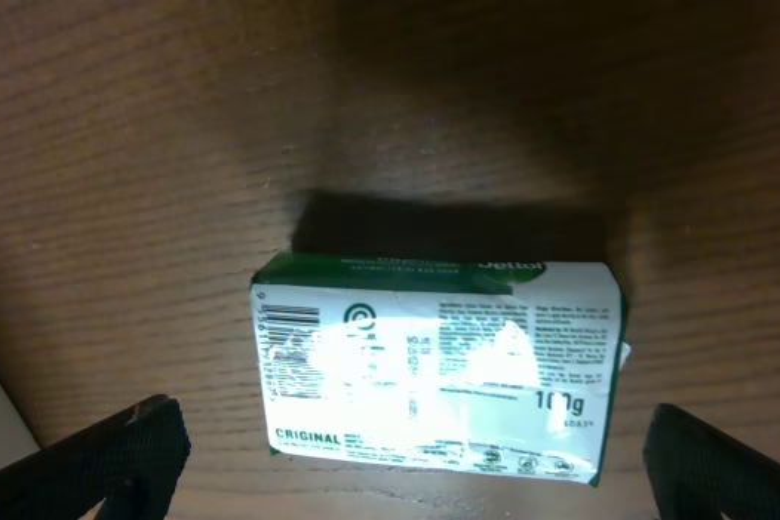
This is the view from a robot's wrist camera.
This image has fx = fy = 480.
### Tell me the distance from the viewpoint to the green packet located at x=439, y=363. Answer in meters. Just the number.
0.113

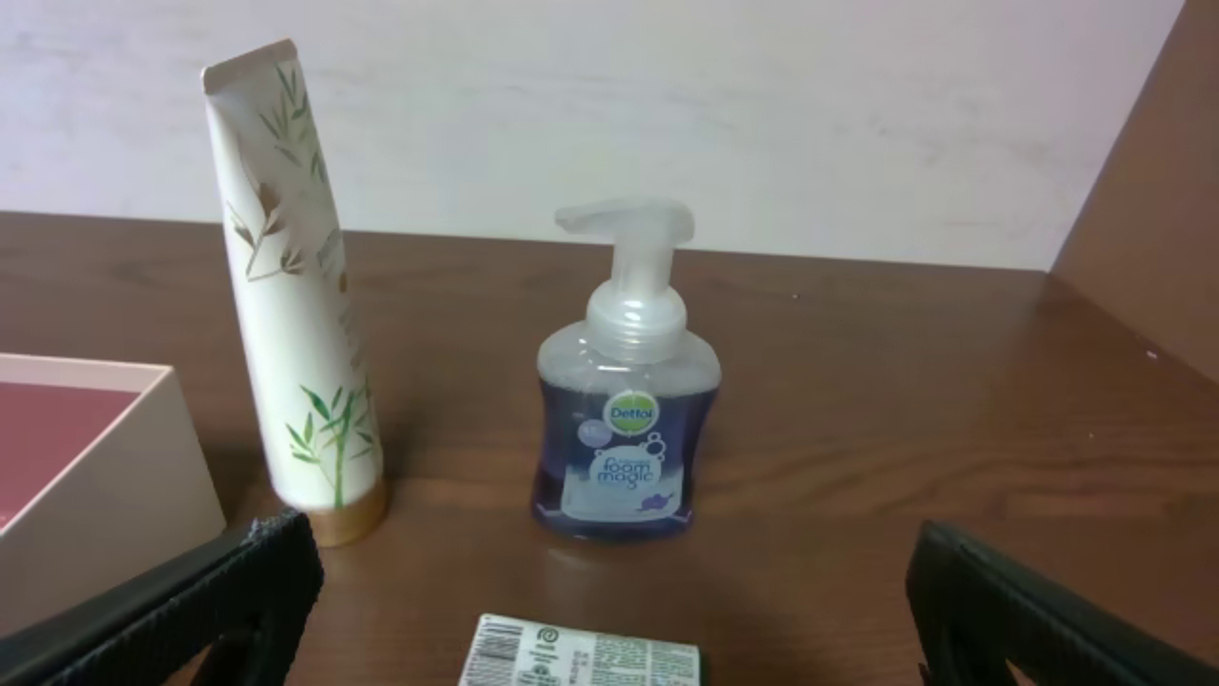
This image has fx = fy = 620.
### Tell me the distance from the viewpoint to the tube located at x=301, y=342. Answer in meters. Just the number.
0.234

